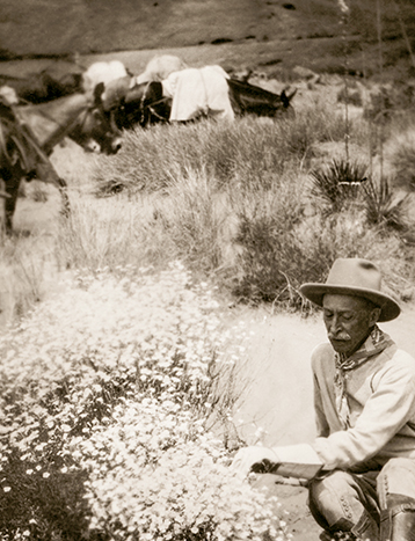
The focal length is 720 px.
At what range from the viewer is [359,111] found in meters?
4.51

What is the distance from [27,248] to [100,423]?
4.37 feet

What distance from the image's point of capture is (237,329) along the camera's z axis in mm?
3776

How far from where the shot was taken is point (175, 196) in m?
4.56

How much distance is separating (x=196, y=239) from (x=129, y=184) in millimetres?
586

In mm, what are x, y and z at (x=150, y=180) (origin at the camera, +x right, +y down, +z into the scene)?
(-368, -578, 4660)

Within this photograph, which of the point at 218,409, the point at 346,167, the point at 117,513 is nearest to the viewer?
the point at 117,513

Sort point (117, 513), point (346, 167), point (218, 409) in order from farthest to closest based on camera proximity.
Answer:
point (346, 167)
point (218, 409)
point (117, 513)

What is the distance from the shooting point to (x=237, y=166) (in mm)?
4616

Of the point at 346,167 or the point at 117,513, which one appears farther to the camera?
the point at 346,167

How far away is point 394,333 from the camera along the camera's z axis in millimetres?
3474

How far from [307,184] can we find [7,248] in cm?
178

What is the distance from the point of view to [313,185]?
432 centimetres

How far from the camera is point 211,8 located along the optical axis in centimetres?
450

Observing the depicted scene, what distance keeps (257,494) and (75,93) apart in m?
3.08

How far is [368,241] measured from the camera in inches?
159

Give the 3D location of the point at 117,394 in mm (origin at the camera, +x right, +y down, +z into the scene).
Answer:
(-406, 560, 3232)

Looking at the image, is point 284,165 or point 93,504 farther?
point 284,165

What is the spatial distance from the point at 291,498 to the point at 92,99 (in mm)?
3132

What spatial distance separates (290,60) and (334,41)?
0.71 metres

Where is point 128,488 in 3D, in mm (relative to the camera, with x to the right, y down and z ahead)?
(-307, 841, 2742)

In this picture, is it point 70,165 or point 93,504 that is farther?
point 70,165

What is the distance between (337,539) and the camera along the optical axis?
290 cm
